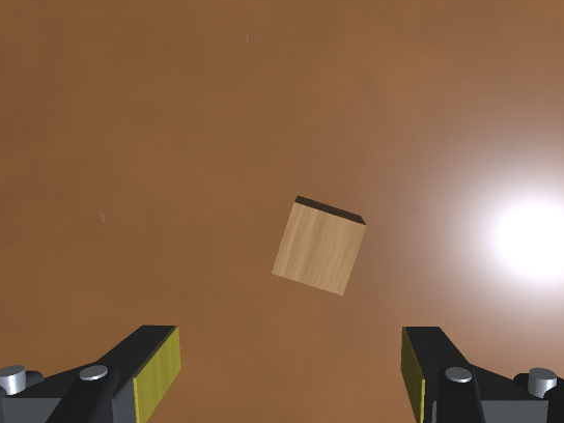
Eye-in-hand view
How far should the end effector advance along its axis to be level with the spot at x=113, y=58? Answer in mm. 122 millimeters.
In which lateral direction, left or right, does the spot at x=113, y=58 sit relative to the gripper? Left.
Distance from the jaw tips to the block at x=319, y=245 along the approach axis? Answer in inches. 3.5 inches.
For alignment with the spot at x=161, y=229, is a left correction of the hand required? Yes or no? Yes.
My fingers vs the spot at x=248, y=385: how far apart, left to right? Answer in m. Left by 0.033 meters.
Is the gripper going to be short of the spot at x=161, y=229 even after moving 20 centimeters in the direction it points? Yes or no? No.
